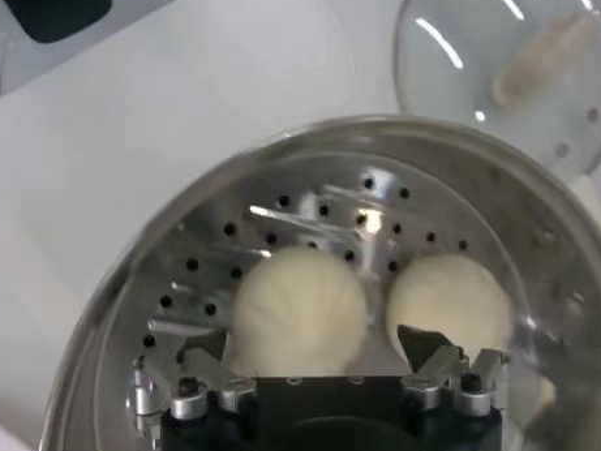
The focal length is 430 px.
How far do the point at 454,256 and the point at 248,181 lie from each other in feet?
0.429

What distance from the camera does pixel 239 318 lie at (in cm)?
21.8

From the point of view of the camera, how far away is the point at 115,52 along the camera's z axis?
0.367m

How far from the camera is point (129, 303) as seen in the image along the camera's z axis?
226 millimetres

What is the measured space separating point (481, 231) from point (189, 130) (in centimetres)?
25.5

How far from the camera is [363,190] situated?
264 millimetres

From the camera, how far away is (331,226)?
25.9 cm

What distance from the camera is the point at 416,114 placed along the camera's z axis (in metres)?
0.432

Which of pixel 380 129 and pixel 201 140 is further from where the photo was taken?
pixel 201 140

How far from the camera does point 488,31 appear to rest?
0.453 m

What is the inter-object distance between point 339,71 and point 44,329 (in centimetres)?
35.1

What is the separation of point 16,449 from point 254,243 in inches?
10.53

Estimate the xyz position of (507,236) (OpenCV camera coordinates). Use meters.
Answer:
(0.134, 0.007, 0.279)

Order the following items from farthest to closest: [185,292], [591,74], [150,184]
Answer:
[591,74]
[150,184]
[185,292]

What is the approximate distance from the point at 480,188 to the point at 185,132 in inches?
9.82

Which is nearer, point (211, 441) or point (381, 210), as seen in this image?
point (211, 441)

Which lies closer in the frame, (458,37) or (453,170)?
(453,170)

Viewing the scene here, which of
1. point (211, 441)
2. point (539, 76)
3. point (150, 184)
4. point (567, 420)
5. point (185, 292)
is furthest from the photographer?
point (539, 76)

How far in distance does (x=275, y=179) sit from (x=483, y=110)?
30.2 cm

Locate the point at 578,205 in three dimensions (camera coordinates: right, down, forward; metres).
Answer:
(0.138, -0.010, 0.215)

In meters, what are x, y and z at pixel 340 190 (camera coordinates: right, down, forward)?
(0.024, -0.021, 0.260)

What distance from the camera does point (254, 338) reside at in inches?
8.40

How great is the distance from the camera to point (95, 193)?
0.363 meters
